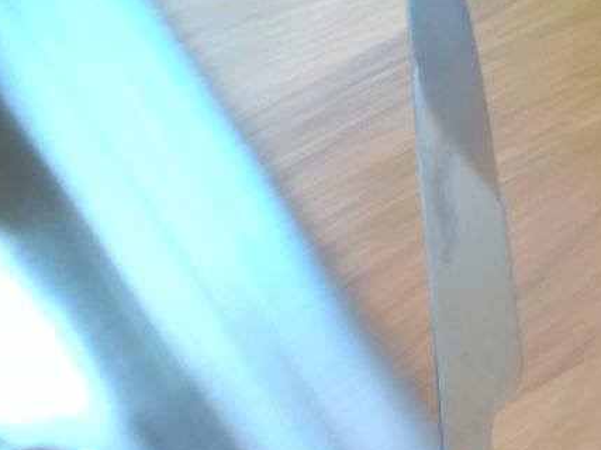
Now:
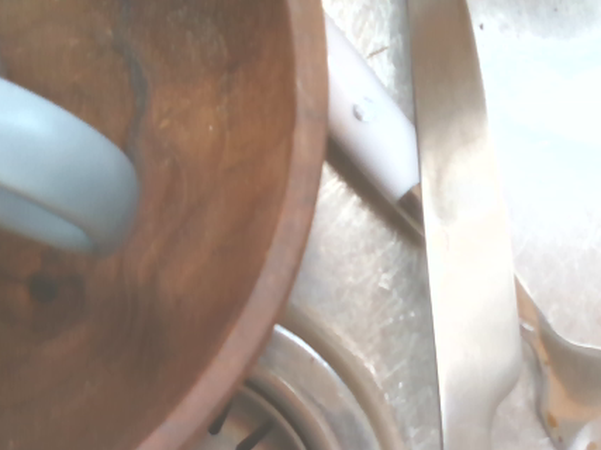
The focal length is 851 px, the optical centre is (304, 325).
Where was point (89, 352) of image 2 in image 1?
out of view
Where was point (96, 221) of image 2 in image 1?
out of view
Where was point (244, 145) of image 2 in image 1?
out of view
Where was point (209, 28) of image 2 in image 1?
out of view
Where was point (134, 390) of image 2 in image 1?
out of view
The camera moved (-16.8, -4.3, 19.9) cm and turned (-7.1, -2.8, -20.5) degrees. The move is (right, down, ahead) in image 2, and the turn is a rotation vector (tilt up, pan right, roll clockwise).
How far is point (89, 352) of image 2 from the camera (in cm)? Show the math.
Same point in image 1: out of view, so can't triangulate
Depth ≈ 17.6 cm
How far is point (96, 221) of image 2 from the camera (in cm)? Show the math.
Same point in image 1: out of view, so can't triangulate
Depth ≈ 12.1 cm
